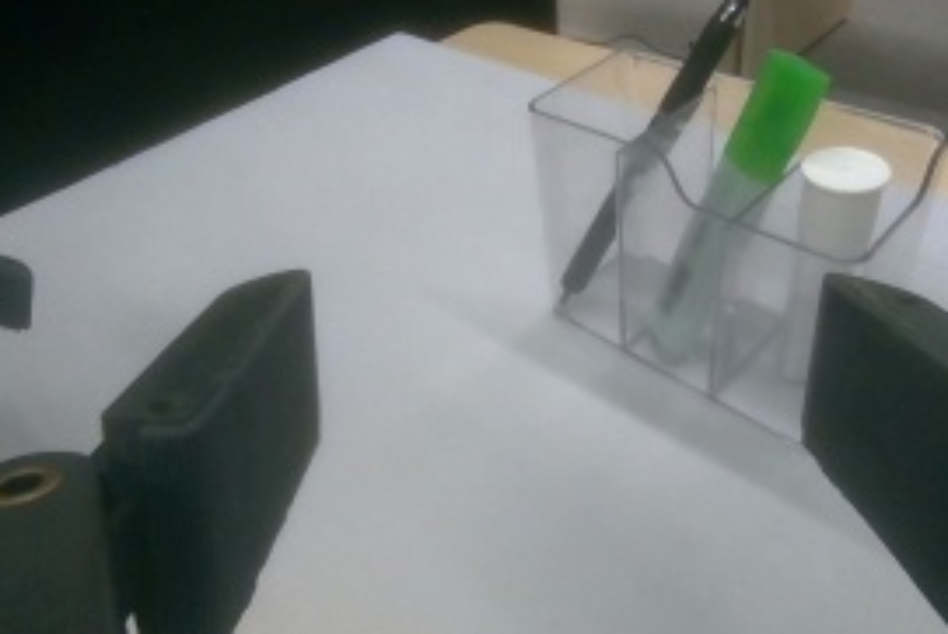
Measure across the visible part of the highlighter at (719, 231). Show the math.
Actual size ≈ 12.0 cm
Endpoints: (658, 356), (803, 61)
Size in pixels = √((803 - 658)² + (356 - 61)²) = 329 px
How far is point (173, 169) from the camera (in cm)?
48.9
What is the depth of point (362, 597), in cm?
24.8
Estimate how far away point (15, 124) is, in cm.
107.7
